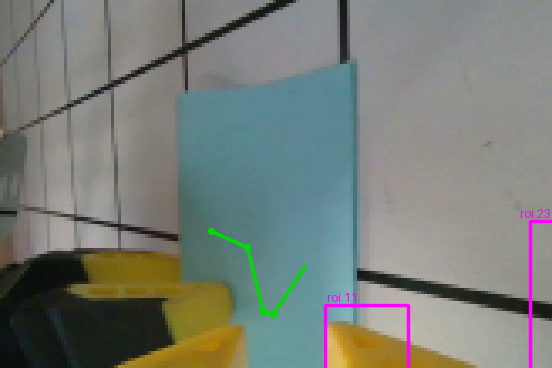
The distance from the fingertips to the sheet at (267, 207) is 8 cm.
